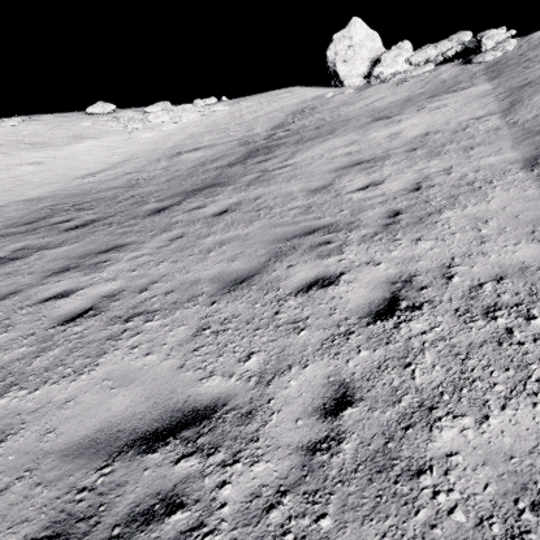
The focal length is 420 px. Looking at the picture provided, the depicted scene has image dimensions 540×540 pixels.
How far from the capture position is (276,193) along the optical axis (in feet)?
31.4

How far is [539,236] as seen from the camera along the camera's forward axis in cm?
470

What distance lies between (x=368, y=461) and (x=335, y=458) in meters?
0.23

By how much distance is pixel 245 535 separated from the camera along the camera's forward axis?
237 centimetres

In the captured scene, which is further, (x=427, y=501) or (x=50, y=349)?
(x=50, y=349)

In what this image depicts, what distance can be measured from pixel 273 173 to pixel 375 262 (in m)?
6.98

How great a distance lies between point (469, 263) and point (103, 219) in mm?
9356

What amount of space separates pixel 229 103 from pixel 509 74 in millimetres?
17936

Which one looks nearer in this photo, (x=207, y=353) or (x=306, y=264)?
(x=207, y=353)

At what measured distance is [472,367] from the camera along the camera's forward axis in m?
3.08

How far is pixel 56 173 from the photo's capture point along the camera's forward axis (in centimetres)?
1878

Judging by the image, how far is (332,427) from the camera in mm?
2930

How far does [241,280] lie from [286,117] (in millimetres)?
15860

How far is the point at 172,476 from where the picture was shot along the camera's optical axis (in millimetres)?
2926

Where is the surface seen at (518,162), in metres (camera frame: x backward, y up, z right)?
(-7.31, 2.01, 4.64)

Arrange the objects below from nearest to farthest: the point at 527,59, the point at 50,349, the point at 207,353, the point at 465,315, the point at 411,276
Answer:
1. the point at 465,315
2. the point at 207,353
3. the point at 411,276
4. the point at 50,349
5. the point at 527,59

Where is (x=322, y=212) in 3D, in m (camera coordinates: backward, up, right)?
(-7.55, 1.02, 0.98)

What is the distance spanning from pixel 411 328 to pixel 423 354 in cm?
40

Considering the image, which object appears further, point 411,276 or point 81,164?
point 81,164

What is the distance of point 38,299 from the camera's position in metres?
6.77

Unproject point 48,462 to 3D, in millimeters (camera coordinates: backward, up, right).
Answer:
(-3387, -1489, -1670)

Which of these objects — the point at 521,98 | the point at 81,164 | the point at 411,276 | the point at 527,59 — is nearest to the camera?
the point at 411,276

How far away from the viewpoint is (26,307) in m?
6.58
